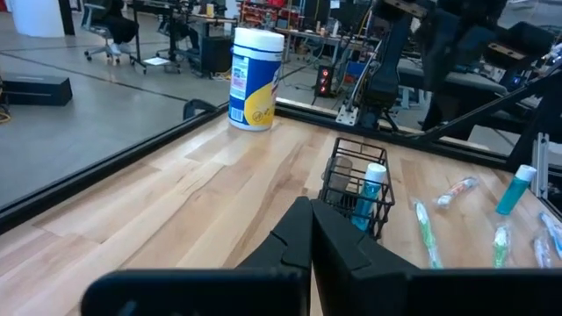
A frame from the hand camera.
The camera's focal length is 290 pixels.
- How long would a straight line from pixel (450,58) to pixel (540,177) be? Answer in millimeters. A rough figure will do.
- 488 mm
- Tell me how far into the scene pixel (504,49) sits, measured from the camera. Answer in millimeters. A rough figure will do.
- 310 mm
- Can you see whether pixel (500,234) or pixel (288,139) is farther from the camera?
- Pixel (288,139)
- For pixel (89,188) and pixel (450,58), which is farther from the camera?
- Pixel (89,188)
- Distance of pixel (540,177) from the lens? Answer in millimeters. A rough figure will do.
- 597 mm
- What's the length of the vector from pixel (504,49) to pixel (288,139)? Answer in millimeters. A rough figure will do.
- 439 mm
- Tell me if pixel (259,219) is nearer to the camera than 190 mm. (yes/no)
- No
